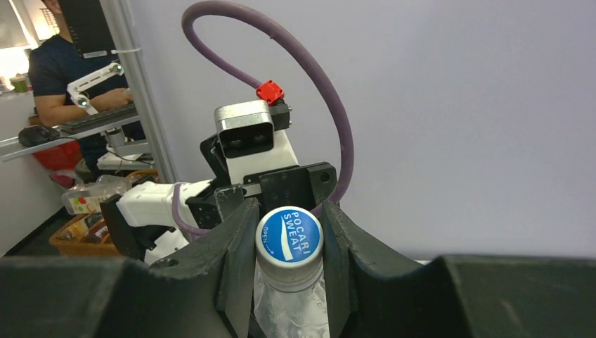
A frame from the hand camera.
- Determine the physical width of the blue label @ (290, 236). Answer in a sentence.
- Edge to edge, the blue label @ (290, 236) spans 2.4 centimeters.
